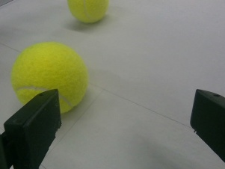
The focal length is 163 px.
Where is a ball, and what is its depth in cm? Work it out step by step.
Location: (50, 76)
Opposite edges: (13, 67), (88, 84)
Apparent size = sqrt((88 - 13)^2 + (84 - 67)^2) = 77 px
Physical size ≈ 6.3 cm
Distance = focal length * physical size / apparent size = 163 * 6.3 / 77 = 13.3 cm
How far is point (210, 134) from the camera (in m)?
0.082
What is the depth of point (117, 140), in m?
0.140
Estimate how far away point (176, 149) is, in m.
0.129
